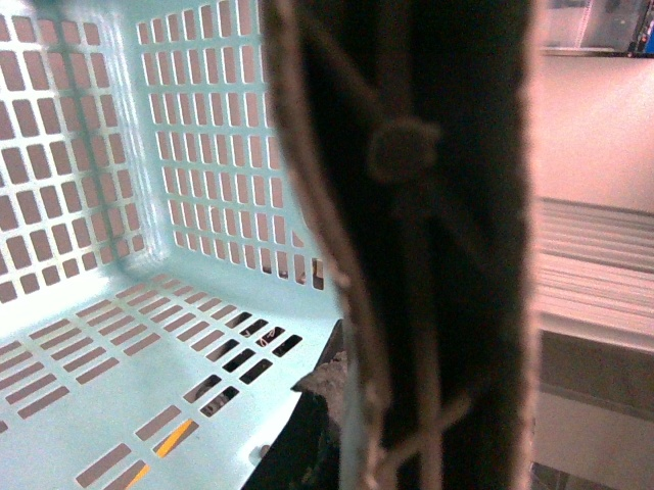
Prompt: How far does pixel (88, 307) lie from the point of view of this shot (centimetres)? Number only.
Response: 29.4

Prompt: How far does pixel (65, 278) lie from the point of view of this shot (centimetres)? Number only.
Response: 29.5

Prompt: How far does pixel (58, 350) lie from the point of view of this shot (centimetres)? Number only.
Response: 25.8

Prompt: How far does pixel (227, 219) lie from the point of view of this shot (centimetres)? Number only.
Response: 30.1

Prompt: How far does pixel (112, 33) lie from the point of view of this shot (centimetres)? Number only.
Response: 27.3

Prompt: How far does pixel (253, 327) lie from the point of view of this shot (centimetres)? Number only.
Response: 27.2

